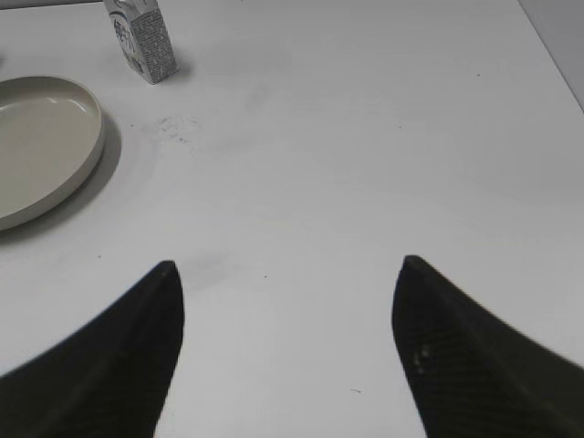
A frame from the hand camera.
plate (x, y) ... (41, 146)
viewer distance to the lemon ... lemon not found
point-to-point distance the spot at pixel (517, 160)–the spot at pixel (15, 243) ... 460 mm
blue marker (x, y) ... can't see any blue marker
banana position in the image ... not in frame
